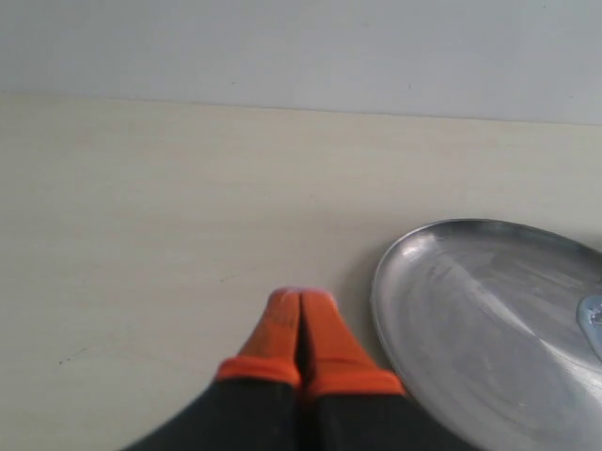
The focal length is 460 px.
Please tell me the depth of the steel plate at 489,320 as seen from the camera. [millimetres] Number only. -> 355
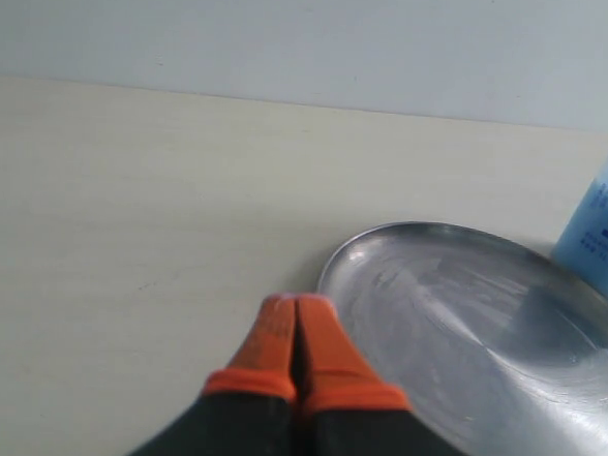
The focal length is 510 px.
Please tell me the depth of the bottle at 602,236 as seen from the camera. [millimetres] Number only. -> 434
